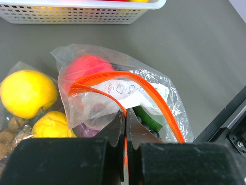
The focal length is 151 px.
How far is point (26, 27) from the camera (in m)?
0.31
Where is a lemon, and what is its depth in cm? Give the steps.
Location: (25, 93)
Edges: (15, 72), (38, 110)
Size in the image = sqrt((38 - 15)**2 + (110 - 72)**2) = 44 px
Real size ~ 6.8 cm
Depth = focal length * real size / size in the image = 151 * 6.8 / 44 = 23.3 cm
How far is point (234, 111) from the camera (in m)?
0.42
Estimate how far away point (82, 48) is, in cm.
33.0
